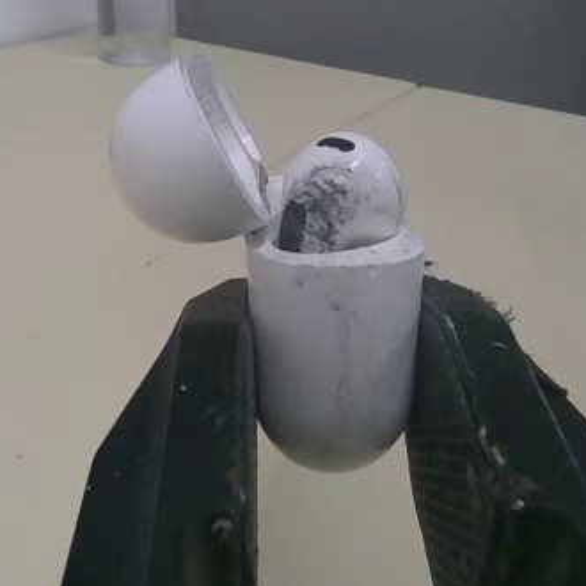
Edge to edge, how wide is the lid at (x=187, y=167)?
approx. 0.016 meters
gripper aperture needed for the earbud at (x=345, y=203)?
approx. 0.013 meters
